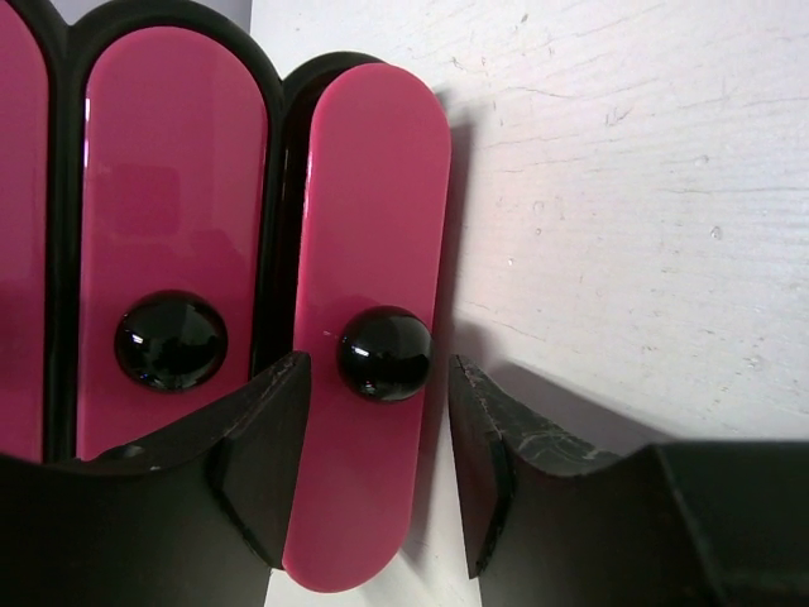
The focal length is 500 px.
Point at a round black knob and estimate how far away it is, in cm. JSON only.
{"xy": [172, 335], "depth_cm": 13.9}
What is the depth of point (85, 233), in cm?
13.8
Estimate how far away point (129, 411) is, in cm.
14.9
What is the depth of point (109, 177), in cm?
13.8
